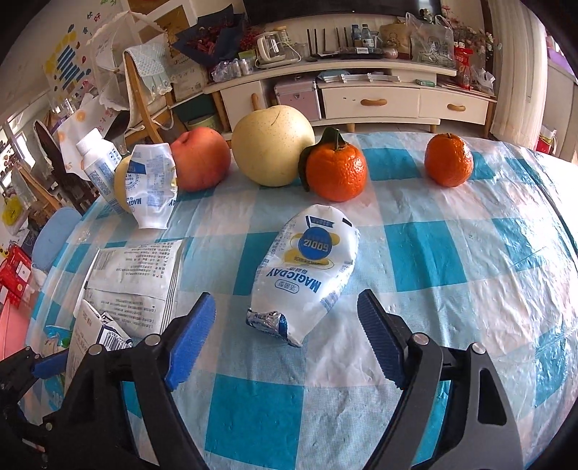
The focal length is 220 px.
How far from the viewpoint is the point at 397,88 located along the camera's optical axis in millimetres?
864

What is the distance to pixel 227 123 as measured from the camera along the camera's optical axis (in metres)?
1.189

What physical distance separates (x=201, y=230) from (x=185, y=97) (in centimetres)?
139.8

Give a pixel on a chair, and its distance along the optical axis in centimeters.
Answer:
[144,94], 84.2 centimeters

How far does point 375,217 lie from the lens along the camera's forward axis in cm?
16.5

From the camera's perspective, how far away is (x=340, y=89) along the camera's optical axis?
36.93 inches

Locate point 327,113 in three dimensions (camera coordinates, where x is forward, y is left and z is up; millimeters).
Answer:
(1045, -223, 657)

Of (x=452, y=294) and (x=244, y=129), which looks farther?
(x=244, y=129)

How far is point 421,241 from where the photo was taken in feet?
0.463

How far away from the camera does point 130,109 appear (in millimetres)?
845

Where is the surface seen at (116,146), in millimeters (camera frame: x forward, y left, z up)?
(992, 1049, 556)

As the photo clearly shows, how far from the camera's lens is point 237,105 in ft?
3.511

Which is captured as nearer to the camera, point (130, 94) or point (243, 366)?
point (243, 366)

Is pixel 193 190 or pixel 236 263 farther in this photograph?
pixel 193 190

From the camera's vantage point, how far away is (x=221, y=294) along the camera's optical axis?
15.1 cm

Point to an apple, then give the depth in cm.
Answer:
(201, 157), 20.7 cm

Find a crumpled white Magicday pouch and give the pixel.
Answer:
[307,267]

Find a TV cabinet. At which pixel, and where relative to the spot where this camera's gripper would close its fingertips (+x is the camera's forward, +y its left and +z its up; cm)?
(361, 97), offset (82.0, -39.7, 76.3)

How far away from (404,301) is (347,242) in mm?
53

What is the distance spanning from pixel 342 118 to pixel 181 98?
1025mm

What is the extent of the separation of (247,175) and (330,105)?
105.2 cm
